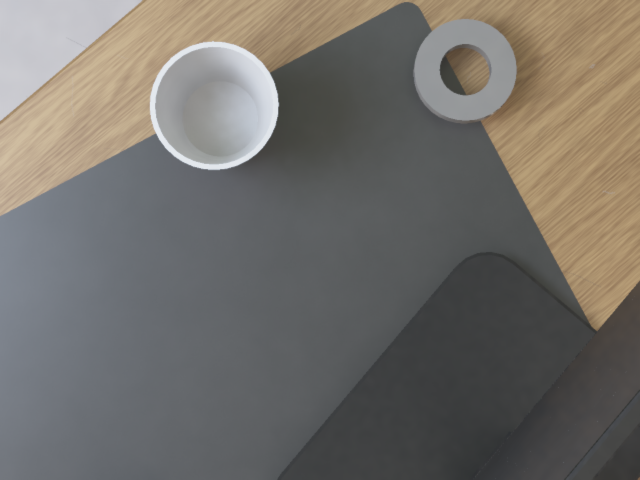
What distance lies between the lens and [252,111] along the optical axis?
1485mm

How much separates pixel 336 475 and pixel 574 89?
0.927 feet

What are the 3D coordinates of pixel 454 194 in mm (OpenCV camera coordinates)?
(84, -28, 1486)

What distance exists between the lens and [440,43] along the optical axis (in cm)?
147.2

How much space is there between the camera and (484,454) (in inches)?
57.81

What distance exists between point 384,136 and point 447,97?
0.159 feet

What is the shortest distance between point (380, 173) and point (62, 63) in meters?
0.675

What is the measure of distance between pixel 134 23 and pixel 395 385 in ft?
0.915

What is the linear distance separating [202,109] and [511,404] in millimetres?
265

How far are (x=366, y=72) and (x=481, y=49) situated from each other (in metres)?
0.074

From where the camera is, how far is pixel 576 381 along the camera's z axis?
1.219 metres

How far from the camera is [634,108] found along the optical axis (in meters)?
1.489

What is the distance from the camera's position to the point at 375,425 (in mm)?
1470

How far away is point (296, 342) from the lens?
1.482 m

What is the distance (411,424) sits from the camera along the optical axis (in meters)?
1.469

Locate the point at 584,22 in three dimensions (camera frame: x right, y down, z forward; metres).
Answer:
(0.166, -0.136, 1.492)

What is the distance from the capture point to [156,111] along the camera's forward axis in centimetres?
140.9

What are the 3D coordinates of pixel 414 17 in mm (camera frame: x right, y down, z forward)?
(59, -139, 1492)
